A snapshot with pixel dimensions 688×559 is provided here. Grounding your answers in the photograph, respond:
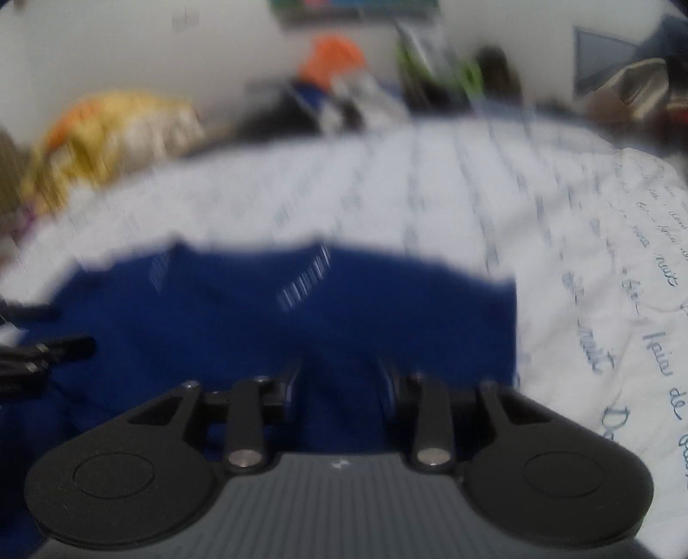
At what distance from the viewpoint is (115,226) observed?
42.6cm

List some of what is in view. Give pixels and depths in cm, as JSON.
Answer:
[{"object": "bedcover", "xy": [581, 280], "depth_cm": 20.0}]

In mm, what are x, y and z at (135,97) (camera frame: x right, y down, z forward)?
(-685, -627, 739)

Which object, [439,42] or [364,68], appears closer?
[364,68]

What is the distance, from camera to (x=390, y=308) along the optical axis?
0.21 m

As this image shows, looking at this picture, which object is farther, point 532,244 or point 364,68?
point 364,68

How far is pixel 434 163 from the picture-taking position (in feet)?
1.30

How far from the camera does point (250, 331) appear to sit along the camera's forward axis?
0.681ft

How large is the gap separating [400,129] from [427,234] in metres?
0.37

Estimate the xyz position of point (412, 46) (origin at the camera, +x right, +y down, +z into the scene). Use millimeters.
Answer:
(449, -1634, 1661)

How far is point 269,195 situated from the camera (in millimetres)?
388

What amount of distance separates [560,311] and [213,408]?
212 millimetres

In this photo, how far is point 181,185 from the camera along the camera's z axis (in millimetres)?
502

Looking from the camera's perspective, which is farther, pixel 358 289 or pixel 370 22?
pixel 370 22

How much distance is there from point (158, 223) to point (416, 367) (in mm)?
397

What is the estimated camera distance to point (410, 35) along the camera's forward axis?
5.290 feet

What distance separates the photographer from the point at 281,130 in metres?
0.62

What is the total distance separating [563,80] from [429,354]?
7.782 ft
